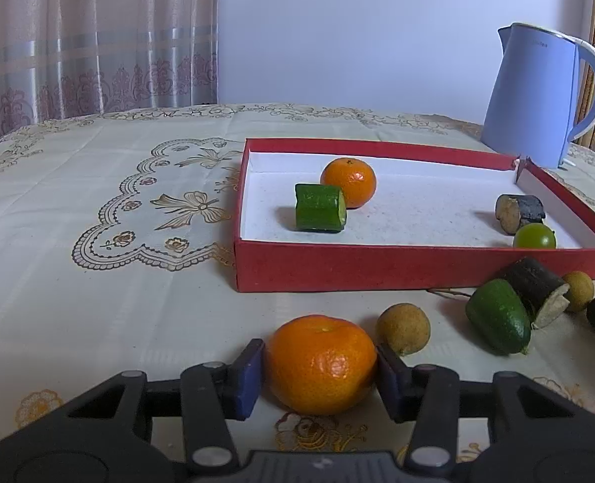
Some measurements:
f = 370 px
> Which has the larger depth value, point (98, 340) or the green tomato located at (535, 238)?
The green tomato located at (535, 238).
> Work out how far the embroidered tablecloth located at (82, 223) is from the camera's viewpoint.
268 mm.
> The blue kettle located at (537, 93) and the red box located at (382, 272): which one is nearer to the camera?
The red box.
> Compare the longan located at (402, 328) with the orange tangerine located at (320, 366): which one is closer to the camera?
The orange tangerine.
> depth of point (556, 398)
68 mm.
